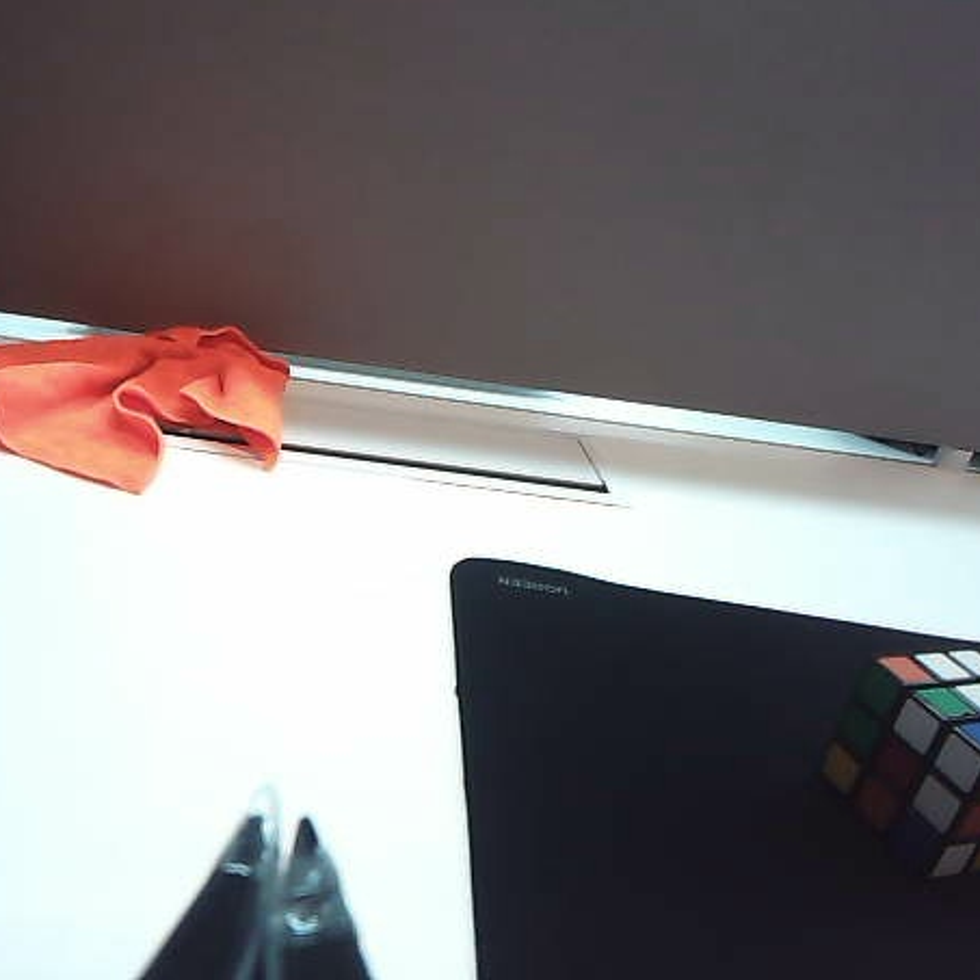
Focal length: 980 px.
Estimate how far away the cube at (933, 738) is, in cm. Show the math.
Physical span ≈ 8.0 cm
Edge pixels: (933, 654), (933, 877)
Span in the image = 877 - 654 = 223 px
Depth = focal length · physical span / span in the image = 980 · 8.0 / 223 = 35.2 cm
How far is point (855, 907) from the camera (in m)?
0.329
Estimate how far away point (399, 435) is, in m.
0.656
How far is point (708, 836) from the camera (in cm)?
35.0
